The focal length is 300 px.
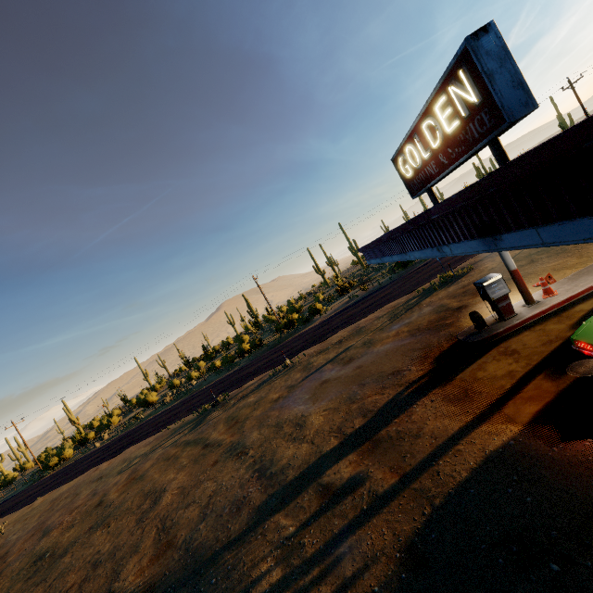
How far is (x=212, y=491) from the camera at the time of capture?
10.6m

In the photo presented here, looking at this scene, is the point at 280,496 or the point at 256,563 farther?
the point at 280,496

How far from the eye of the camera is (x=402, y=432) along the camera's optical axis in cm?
787

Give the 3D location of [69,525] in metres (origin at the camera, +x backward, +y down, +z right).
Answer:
(-15.76, 12.19, -12.09)

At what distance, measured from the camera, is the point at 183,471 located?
45.6ft

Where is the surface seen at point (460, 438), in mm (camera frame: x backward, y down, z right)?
(-6621, 3176, 3673)

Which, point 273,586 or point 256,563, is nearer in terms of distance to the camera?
point 273,586

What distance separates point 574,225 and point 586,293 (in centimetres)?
1004

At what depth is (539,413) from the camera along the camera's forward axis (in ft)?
20.1

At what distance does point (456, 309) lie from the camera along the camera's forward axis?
1366 centimetres

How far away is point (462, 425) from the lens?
6973 mm

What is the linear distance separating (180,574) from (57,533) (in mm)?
13609

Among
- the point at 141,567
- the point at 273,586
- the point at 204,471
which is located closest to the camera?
the point at 273,586

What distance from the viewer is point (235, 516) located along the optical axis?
848 cm

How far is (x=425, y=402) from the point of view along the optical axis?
28.1ft

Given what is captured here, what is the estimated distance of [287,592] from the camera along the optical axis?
5.47m

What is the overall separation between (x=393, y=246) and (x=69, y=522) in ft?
71.8

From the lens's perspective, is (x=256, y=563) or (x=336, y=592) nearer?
(x=336, y=592)

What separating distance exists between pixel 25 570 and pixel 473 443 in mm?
20122

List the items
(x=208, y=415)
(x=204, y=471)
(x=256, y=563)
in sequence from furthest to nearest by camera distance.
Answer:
(x=208, y=415) → (x=204, y=471) → (x=256, y=563)

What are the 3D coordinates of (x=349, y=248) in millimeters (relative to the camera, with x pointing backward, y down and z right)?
(-54531, -8776, 9799)

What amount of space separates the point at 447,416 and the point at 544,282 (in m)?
6.23

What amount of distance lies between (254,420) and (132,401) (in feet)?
198
